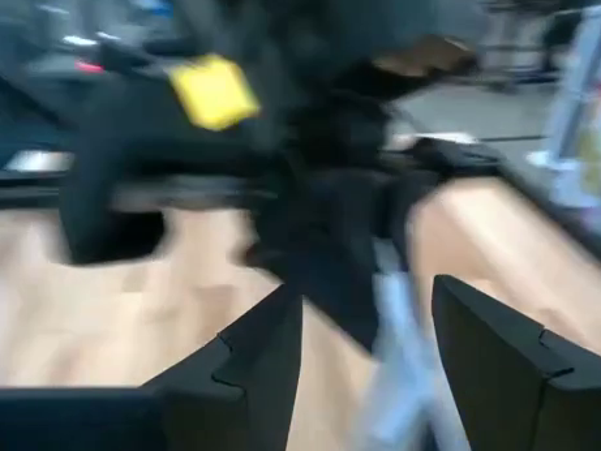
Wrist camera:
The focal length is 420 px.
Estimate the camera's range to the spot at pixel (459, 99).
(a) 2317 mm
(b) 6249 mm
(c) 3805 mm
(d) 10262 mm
c
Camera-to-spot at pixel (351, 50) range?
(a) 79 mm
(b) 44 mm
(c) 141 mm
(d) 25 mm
c
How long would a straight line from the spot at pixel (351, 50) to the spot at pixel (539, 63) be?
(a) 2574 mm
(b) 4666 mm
b
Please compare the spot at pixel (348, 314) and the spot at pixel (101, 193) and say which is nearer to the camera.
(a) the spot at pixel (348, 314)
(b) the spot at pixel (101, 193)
b
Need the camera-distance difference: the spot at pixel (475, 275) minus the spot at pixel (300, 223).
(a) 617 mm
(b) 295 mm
b
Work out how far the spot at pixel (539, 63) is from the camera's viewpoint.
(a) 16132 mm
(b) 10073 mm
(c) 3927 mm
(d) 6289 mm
c
